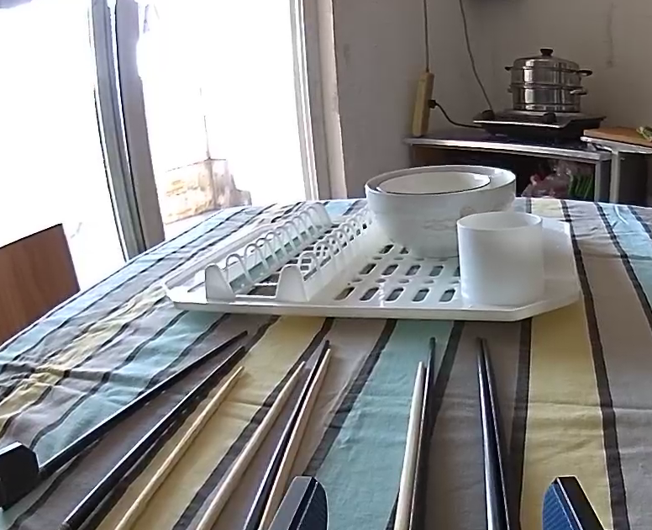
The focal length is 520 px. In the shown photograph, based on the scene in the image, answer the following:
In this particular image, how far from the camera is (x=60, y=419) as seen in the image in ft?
1.101

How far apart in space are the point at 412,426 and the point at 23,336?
1.500 ft

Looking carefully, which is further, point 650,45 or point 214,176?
point 214,176

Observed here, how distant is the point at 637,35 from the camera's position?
4.805 ft

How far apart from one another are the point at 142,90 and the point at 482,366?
1292 mm

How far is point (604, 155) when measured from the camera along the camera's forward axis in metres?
1.255

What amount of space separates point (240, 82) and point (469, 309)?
328.7 cm

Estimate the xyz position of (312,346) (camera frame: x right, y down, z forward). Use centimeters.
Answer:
(-1.0, 6.0, 38.7)

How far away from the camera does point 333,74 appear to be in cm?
158.4

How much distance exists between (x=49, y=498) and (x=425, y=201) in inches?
15.14

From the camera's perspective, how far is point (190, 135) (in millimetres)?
3330

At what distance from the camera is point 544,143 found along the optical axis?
4.671 feet

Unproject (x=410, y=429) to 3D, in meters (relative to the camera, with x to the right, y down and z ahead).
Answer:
(0.045, 0.090, 0.272)

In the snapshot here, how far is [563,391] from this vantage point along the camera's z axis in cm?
28.5

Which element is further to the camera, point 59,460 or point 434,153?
point 434,153

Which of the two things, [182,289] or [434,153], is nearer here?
[182,289]

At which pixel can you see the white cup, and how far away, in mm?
[500,259], 370 mm

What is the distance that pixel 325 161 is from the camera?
5.675 feet

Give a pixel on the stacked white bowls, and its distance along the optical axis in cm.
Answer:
(439,209), 46.6 cm
